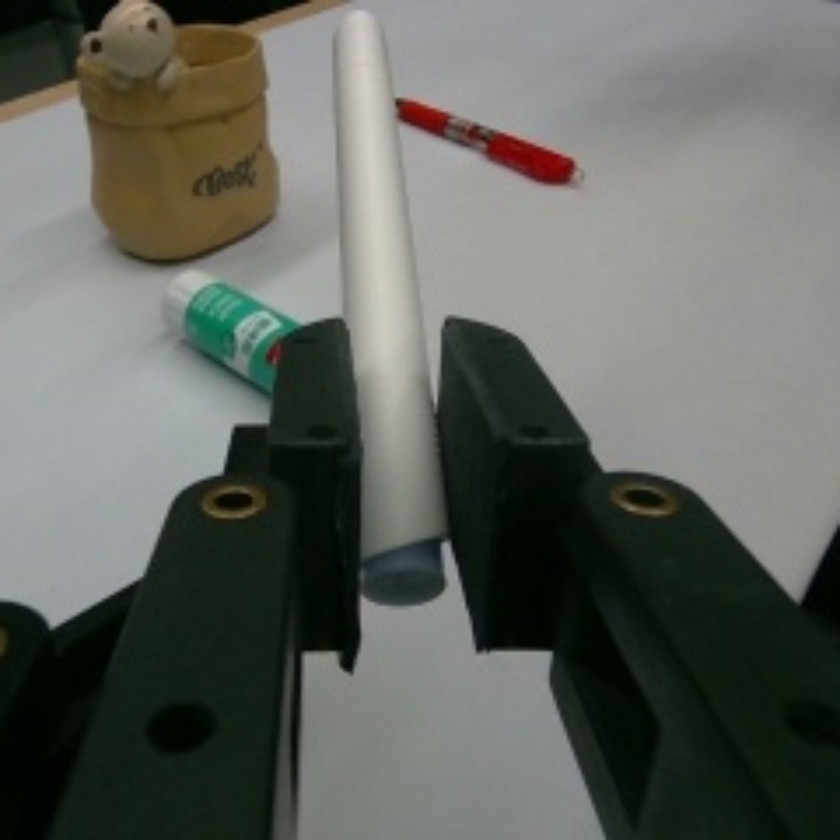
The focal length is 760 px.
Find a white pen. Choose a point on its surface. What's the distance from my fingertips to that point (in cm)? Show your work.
Where the fingertips would meet: pixel (410, 434), depth ≈ 11.2 cm
White pen: pixel (379, 264), depth ≈ 12.8 cm
Forward = object depth − fingertip depth = 12.8 − 11.2 = 1.6 cm
Right of the fingertips ≈ -0.4 cm
Down from the fingertips ≈ -2.8 cm
Straight-line distance = √(forward² + right² + down²) = √(1.6² + (-0.4)² + (-2.8)²) = 3.2 cm
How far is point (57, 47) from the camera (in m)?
1.779
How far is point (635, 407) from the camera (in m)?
0.244
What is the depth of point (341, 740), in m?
0.167
